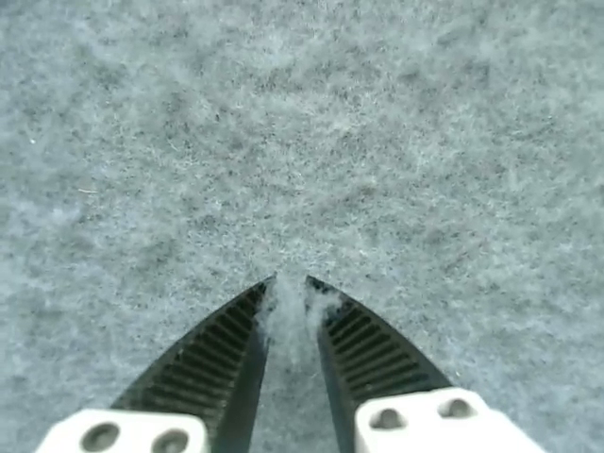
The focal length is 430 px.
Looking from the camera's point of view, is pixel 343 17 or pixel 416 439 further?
pixel 343 17

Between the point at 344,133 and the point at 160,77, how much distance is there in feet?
0.218

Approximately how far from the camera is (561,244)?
0.139m

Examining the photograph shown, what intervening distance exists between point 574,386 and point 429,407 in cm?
8.4

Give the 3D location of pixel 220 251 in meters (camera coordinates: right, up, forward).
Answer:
(-0.027, -0.009, 0.139)

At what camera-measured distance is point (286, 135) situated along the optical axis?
0.144m

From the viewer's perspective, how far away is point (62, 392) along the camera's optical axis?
13.3 cm

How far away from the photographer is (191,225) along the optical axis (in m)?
0.140

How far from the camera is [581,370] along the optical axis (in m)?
0.133

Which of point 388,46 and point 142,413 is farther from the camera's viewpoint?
point 388,46

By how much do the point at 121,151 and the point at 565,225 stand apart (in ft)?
0.489

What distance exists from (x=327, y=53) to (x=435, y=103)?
0.041 meters

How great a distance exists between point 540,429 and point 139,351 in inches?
4.98

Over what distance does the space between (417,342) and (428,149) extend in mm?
63

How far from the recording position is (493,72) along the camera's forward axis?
0.147m

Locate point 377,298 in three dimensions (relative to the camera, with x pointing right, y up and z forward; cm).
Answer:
(2.4, -2.4, 13.6)

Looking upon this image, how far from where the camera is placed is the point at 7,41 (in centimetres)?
15.1

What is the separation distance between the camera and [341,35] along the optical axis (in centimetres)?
14.9

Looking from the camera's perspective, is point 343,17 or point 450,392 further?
point 343,17

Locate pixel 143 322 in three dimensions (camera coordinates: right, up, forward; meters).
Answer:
(-0.051, -0.031, 0.136)

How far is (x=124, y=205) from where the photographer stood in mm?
142
